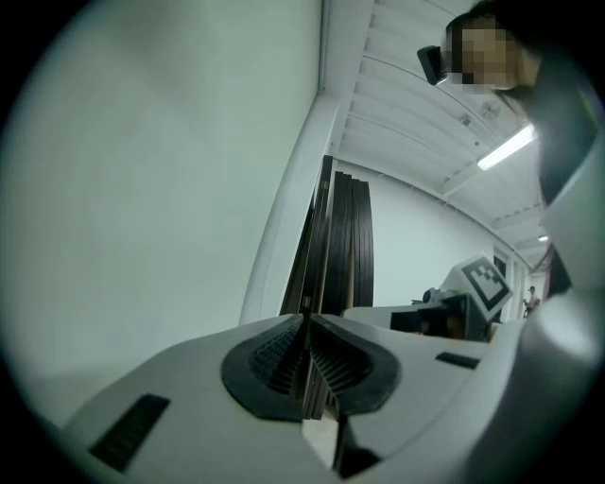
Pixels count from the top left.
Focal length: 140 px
Q: Compared to point (313, 265), how much farther from the lens is point (419, 221) in feet? Number only.
A: 4
Q: Compared to point (320, 305), how much farther from the lens is point (368, 128) in feet? Number only.
A: 2
Q: Compared to point (286, 167), how much farther from the lens is point (410, 173) in feet? Number only.
A: 3
Q: Estimate depth: point (372, 187). In feet, please. Number only.
A: 6
Q: dist point (320, 305) to point (286, 167) in feet? Number only.
A: 3
Q: What distance is there between point (313, 265) and point (368, 128) in feet? Number only.
A: 6
